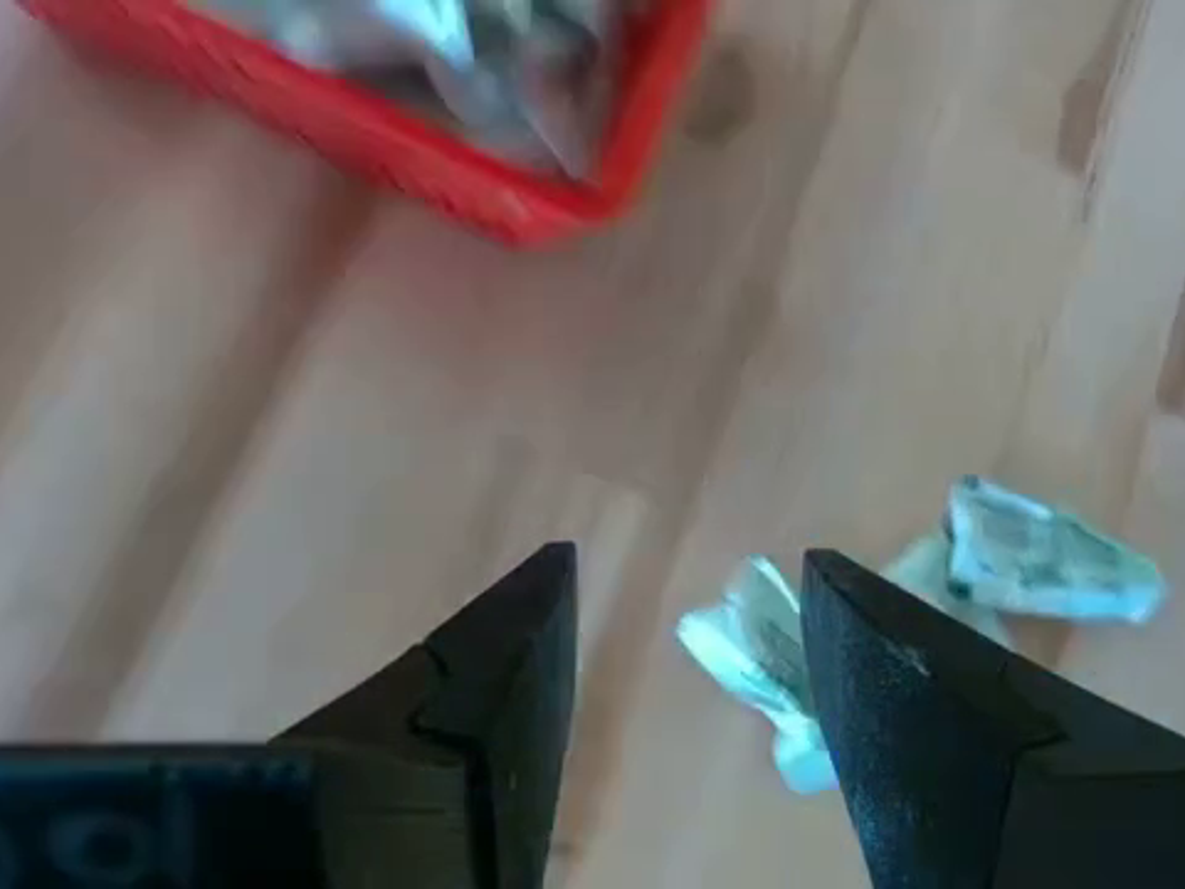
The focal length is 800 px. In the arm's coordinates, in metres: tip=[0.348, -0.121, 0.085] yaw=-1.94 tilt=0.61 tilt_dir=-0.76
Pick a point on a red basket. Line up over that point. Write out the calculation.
Red basket: at (532, 208)
Where the gripper would land: (582, 603)
Gap right in the image ~ -0.020 m
Gap up in the image ~ 0.073 m
Image right, in the arm's axes = (cos(yaw), sin(yaw)) = (cos(-1.94), sin(-1.94)) = (-0.361, -0.933)
Image up, in the arm's axes = (-sin(yaw), cos(yaw)) = (0.933, -0.361)
Move = gap right * image right + gap up * image up = -0.020 * (-0.361, -0.933) + 0.073 * (0.933, -0.361) = (0.075, -0.008) m
Goal = tip + move = (0.348, -0.121) + (0.075, -0.008) = (0.423, -0.129) m
Distance to move = sqrt(0.075**2 + (-0.008)**2) = 0.075 m
Lined up before moving (within 0.02 m)? 0.075 >= 0.02, so no
